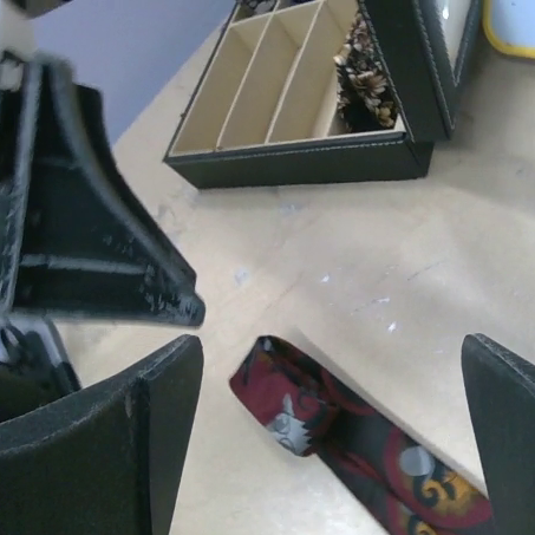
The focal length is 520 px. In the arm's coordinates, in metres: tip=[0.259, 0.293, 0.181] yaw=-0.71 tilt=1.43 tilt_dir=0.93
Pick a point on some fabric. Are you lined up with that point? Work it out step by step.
Fabric: at (422, 501)
Going straight down, the gripper lands at: (490, 455)
Offset right in the picture ≈ -0.037 m
Offset up in the picture ≈ -0.023 m
Picture right, in the arm's axes = (cos(yaw), sin(yaw)) = (cos(-0.71), sin(-0.71)) = (0.758, -0.652)
Picture up, in the arm's axes = (-sin(yaw), cos(yaw)) = (0.652, 0.758)
Move = offset right · picture right + offset up · picture up = -0.037 · (0.758, -0.652) + (-0.023) · (0.652, 0.758) = (-0.043, 0.007) m
New position = tip + move = (0.259, 0.293) + (-0.043, 0.007) = (0.216, 0.300) m
Distance to move = √((-0.043)² + 0.007²) = 0.044 m
Lined up (within 0.02 m)? 0.044 ≥ 0.02, so no
